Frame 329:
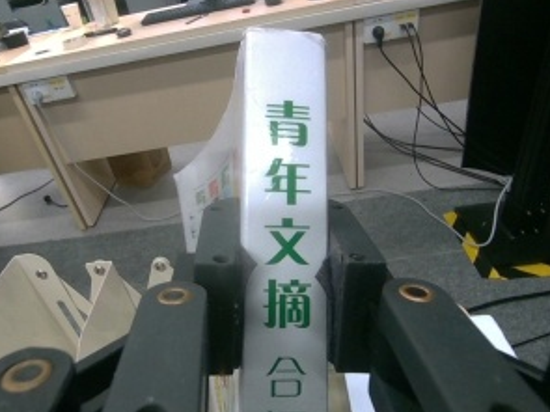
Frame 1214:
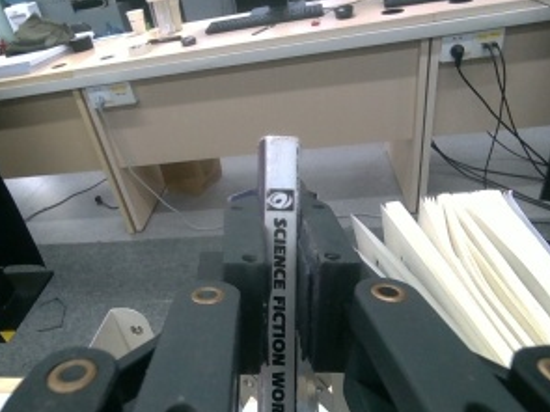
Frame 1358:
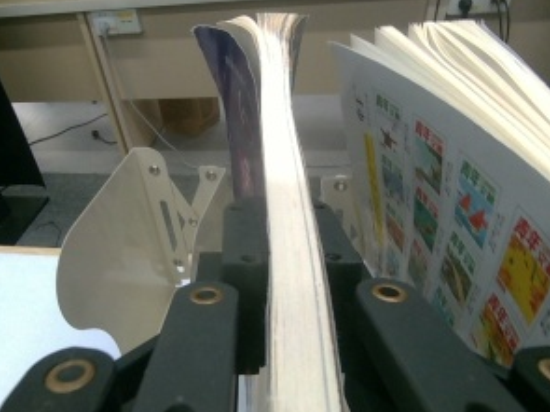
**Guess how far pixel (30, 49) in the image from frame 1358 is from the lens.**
145.0 cm

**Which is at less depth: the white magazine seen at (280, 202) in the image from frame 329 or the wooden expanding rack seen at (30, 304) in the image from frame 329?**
the white magazine

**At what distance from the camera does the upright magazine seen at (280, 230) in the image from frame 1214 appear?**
9.4 cm

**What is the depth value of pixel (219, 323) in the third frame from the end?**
7.9 cm

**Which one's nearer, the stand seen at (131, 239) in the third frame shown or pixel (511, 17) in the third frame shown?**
the stand seen at (131, 239) in the third frame shown

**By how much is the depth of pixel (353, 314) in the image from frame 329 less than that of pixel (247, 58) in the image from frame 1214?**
121.7 cm

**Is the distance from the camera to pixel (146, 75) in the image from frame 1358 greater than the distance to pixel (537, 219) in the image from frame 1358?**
yes

